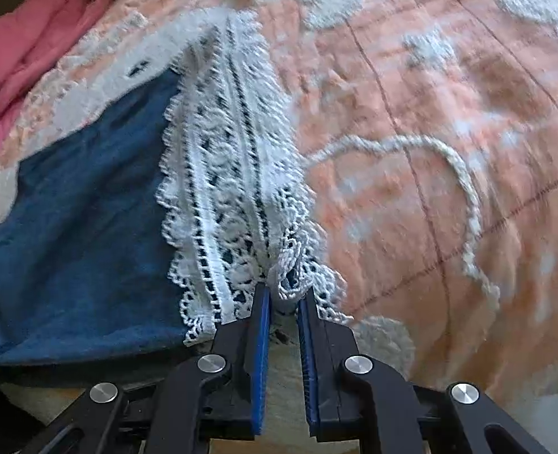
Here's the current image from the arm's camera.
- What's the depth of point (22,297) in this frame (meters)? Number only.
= 0.235
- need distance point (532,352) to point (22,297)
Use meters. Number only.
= 0.348
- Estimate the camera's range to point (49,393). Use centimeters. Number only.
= 20.5
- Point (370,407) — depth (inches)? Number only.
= 2.5
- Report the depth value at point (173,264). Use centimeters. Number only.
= 15.5
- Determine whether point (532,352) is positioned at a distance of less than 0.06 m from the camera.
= no
